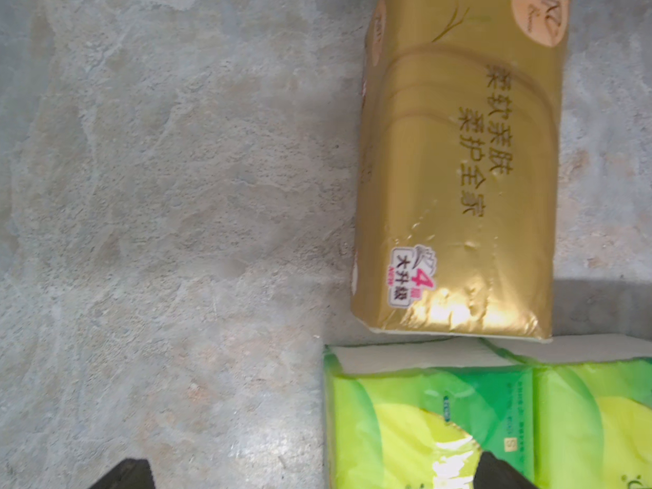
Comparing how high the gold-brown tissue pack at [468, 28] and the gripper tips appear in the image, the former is higher.
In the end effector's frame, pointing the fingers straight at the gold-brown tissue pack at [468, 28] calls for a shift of 6.4 centimeters right and 10.5 centimeters up.
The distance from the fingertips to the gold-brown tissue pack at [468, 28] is 16.8 centimeters.
